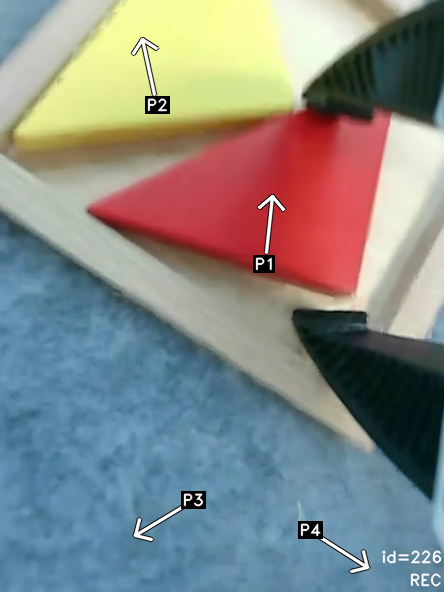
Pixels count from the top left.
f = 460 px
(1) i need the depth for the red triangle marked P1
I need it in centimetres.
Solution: 11.4 centimeters.
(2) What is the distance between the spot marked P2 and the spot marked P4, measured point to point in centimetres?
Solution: 14.3 centimeters.
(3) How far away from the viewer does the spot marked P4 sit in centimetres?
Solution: 11.9 centimeters.
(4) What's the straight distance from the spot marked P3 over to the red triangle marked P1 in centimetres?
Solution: 8.6 centimeters.
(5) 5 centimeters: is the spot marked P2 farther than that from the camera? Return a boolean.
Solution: True
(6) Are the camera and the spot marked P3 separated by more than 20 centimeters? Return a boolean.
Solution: False
